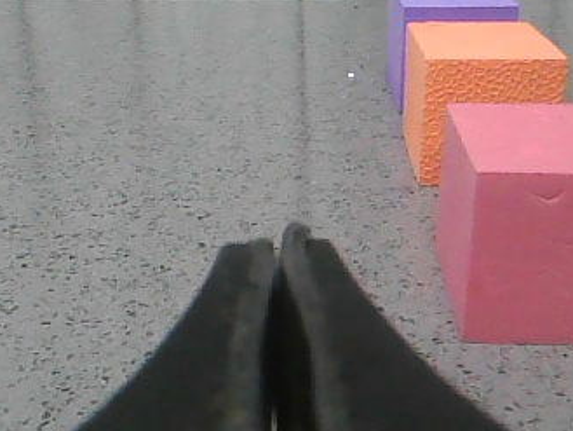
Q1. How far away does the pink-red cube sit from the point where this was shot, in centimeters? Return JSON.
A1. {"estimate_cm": 26.1}

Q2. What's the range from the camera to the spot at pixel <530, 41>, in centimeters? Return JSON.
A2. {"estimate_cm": 38.2}

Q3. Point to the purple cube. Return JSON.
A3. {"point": [448, 14]}

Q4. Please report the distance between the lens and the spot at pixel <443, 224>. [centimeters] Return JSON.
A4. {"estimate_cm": 31.5}

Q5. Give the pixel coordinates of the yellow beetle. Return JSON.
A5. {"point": null}

